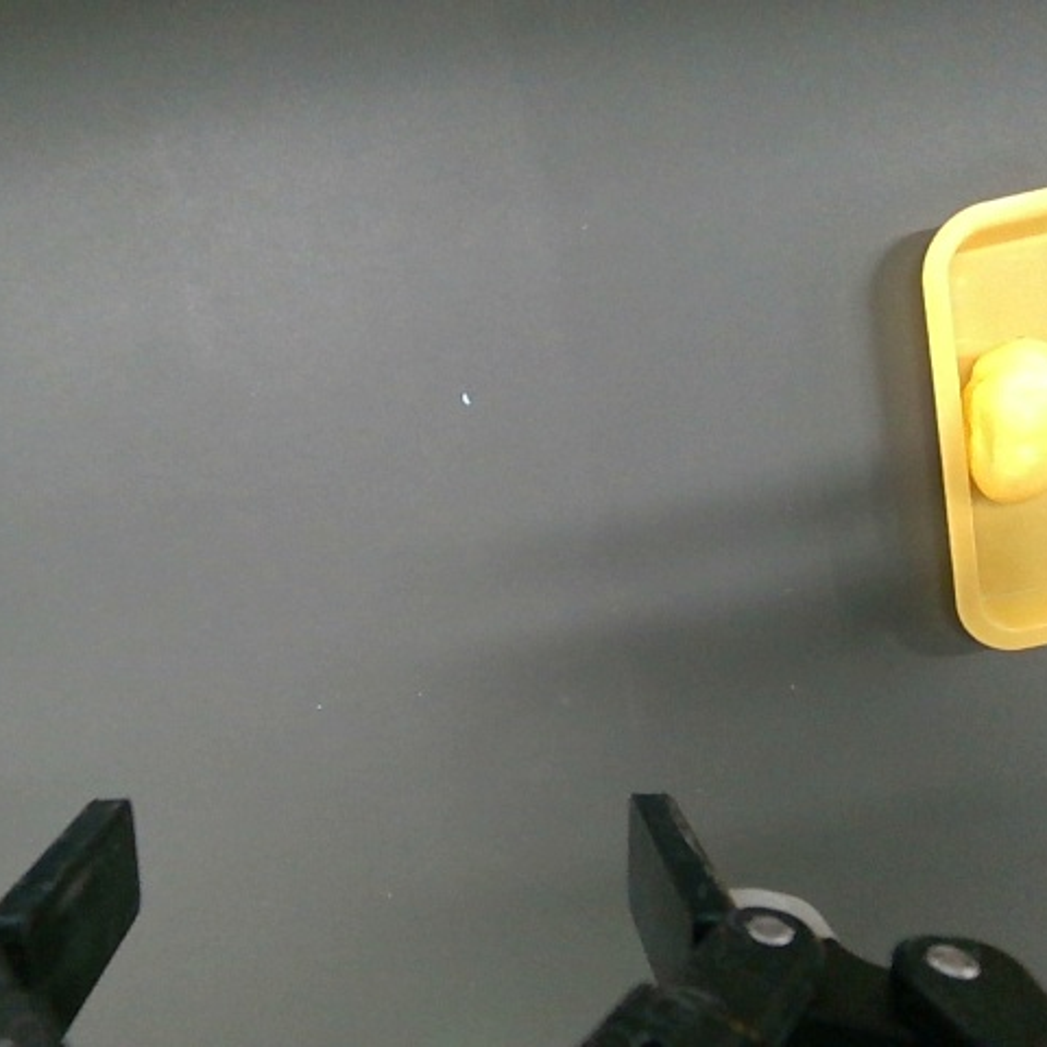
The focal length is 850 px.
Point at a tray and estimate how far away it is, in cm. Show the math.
Position in the image: (1030, 262)
Edges: (1026, 195), (1026, 646)
Size in pixels = 646 − 195 = 451 px
True size ≈ 26.5 cm
Distance from the camera = focal length × true size / size in pixels = 850 × 26.5 / 451 = 49.9 cm
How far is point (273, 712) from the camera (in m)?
0.558
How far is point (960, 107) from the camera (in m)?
0.481
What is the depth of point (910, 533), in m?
0.528
